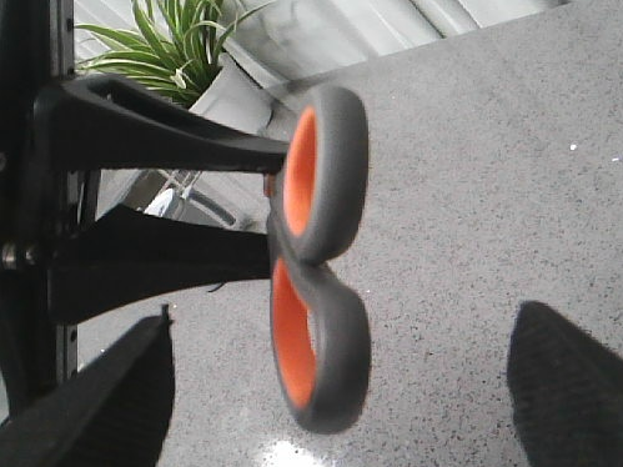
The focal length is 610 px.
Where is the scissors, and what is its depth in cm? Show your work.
Position in the image: (317, 192)
Edges: (316, 90), (320, 431)
Span in pixels = √((320 - 316)² + (431 - 90)²) = 341 px
Physical span ≈ 7.2 cm
Distance from the camera = focal length · physical span / span in pixels = 610 · 7.2 / 341 = 12.9 cm
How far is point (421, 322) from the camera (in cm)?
49.9
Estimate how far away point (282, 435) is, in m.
0.538
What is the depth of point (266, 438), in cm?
55.3
